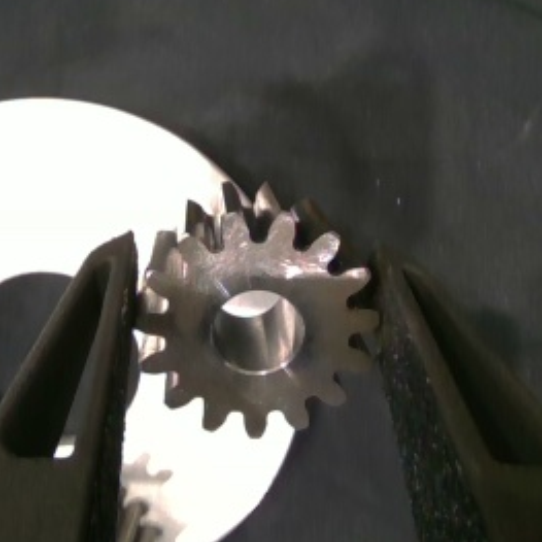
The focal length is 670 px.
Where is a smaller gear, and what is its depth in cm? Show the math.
Position in the image: (256, 332)
Endpoints: (155, 251), (334, 376)
Size in pixels = √((334 − 155)² + (376 − 251)²) = 218 px
True size ≈ 3.7 cm
Depth = focal length × true size / size in pixels = 670 × 3.7 / 218 = 11.4 cm
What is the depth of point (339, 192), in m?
0.176
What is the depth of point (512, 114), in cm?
16.9
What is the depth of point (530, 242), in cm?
17.5
